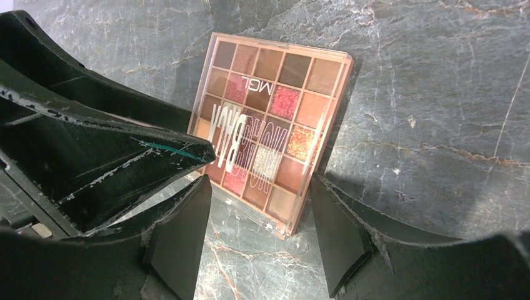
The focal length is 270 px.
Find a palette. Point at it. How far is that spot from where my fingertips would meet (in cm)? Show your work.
Where the fingertips would meet: at (260, 181), depth ≈ 15.0 cm
Palette: at (273, 84), depth ≈ 16.3 cm
Ahead = object depth - fingertip depth = 16.3 - 15.0 = 1.3 cm
Right of the fingertips ≈ 0.8 cm
Down from the fingertips ≈ -5.7 cm
Straight-line distance = √(ahead² + right² + down²) = √(1.3² + 0.8² + (-5.7)²) = 5.9 cm
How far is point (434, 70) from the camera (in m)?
0.122
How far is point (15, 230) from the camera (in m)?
0.128
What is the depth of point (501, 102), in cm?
10.9
